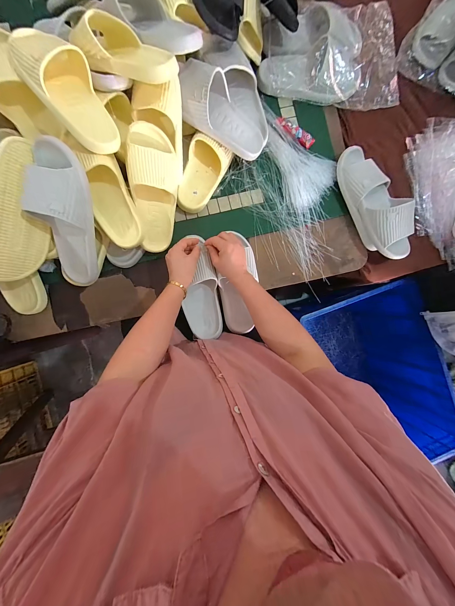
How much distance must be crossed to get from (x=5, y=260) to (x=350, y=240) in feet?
2.65

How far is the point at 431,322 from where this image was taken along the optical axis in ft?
2.56

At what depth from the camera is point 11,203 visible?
0.40 metres

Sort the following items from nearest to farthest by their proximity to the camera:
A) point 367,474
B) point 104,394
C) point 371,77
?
1. point 367,474
2. point 104,394
3. point 371,77

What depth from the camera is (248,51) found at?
544mm

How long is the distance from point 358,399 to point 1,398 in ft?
4.03

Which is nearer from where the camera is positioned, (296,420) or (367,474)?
(367,474)

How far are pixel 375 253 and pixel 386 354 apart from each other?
0.68m

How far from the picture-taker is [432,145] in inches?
25.42

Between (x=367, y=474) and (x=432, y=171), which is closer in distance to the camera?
(x=367, y=474)

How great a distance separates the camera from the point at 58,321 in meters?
0.54

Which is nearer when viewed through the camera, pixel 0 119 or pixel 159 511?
pixel 159 511

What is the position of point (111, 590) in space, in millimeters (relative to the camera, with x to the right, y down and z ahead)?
(-78, 193, 146)

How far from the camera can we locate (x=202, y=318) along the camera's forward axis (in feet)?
1.85

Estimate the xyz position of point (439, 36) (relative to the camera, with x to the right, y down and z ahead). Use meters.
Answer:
(0.616, -0.777, 0.635)

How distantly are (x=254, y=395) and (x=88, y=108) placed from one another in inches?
22.47

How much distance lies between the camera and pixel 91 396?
29.1 cm

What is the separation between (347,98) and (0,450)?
150.3 centimetres

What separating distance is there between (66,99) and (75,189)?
16.0 centimetres

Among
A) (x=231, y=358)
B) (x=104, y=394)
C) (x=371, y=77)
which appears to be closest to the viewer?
(x=104, y=394)

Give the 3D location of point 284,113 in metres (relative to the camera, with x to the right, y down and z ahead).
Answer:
(0.160, -0.534, 0.613)

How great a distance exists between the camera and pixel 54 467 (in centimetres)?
21.8

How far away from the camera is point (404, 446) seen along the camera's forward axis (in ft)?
0.74
